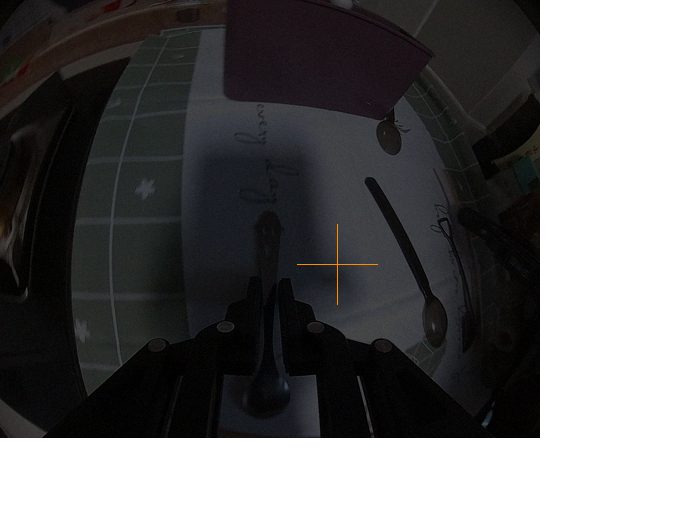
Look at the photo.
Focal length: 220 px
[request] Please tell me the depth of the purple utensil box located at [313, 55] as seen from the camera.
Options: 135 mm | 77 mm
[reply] 135 mm
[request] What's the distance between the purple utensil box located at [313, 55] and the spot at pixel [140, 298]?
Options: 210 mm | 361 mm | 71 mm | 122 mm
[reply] 210 mm
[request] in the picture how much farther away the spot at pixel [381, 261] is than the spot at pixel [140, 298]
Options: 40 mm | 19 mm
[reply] 40 mm
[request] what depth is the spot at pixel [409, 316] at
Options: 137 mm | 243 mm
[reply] 137 mm
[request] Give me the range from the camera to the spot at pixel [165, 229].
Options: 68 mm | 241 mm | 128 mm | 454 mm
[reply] 128 mm
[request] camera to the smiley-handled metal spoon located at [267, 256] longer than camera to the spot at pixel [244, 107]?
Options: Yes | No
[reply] No
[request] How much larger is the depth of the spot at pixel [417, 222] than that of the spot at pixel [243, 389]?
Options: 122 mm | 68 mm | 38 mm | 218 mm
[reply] 68 mm
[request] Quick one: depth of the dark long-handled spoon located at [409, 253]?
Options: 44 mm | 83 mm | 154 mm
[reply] 154 mm
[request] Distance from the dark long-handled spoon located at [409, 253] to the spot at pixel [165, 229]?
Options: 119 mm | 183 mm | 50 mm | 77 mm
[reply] 183 mm
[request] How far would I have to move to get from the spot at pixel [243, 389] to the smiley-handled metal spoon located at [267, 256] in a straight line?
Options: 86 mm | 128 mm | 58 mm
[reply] 86 mm
